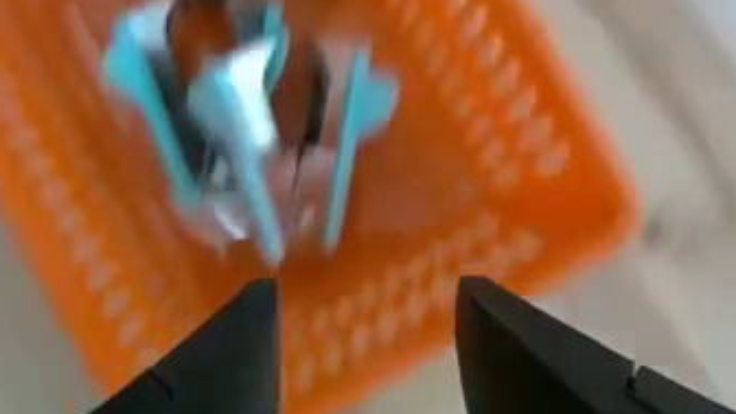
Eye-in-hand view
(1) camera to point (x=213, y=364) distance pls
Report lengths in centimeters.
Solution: 7.6 cm, roughly.
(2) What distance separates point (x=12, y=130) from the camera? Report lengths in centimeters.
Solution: Maybe 15.6 cm.
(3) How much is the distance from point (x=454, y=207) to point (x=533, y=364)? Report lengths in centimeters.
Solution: I get 11.9 cm.
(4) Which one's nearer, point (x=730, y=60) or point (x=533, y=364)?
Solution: That's point (x=533, y=364).
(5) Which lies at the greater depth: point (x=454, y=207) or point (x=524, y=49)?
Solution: It's point (x=454, y=207).
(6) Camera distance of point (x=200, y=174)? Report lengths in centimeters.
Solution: Somewhere near 18.9 cm.
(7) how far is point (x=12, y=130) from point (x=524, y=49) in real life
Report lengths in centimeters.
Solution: 11.6 cm
